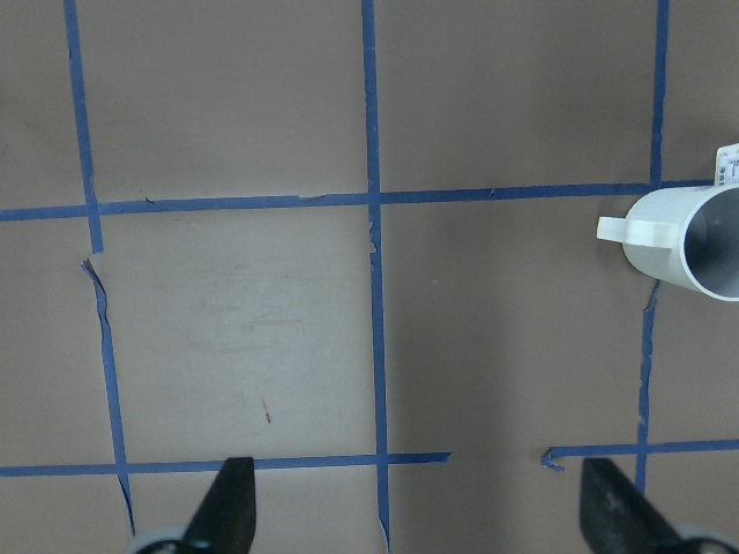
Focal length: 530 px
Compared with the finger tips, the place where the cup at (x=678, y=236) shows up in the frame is higher.
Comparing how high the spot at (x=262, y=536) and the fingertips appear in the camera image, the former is lower.
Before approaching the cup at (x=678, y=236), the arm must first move 7.8 inches right and 2.6 inches up.
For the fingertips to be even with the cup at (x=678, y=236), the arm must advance 8.4 inches.
